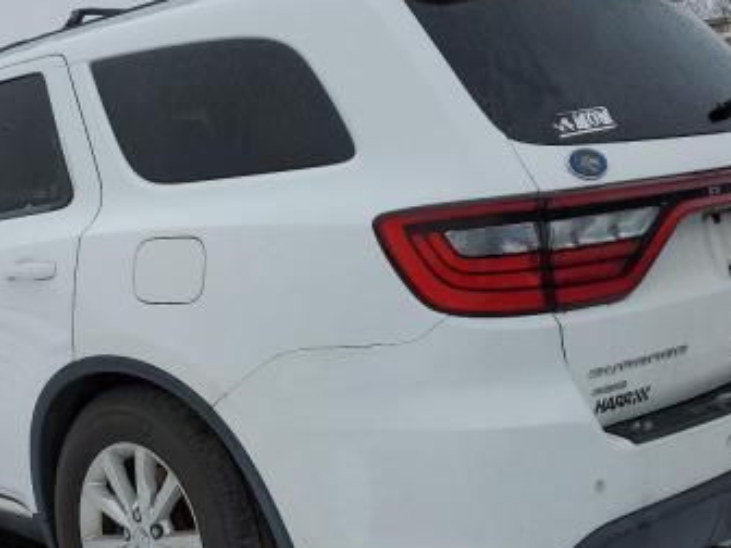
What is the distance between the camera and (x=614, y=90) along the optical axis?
237cm

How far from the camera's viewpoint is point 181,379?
2334 millimetres

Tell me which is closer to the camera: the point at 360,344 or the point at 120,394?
the point at 360,344

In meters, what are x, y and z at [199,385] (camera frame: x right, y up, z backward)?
(-0.40, -0.27, -2.30)

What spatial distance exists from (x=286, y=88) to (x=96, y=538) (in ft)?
4.45

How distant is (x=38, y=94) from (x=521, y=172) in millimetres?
1620

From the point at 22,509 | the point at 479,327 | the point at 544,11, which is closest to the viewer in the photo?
the point at 479,327

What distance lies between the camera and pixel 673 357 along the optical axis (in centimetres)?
225

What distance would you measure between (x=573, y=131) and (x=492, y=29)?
0.31m

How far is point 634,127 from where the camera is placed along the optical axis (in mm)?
2314

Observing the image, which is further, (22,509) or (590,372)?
(22,509)

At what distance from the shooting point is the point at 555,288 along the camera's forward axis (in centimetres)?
205

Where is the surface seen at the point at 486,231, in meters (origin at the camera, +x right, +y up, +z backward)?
(0.24, 0.08, -2.02)

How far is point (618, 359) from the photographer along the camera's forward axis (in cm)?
212

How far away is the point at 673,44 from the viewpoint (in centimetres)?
269

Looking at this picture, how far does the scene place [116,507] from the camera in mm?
2603

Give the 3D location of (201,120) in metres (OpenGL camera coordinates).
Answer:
(-0.42, 0.39, -2.50)

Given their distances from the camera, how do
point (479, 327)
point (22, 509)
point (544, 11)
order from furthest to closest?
1. point (22, 509)
2. point (544, 11)
3. point (479, 327)

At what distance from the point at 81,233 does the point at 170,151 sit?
340 mm

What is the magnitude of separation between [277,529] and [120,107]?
1243 millimetres

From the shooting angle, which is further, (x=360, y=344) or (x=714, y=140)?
(x=714, y=140)

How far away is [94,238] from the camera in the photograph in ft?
8.40

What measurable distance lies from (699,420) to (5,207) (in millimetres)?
2054
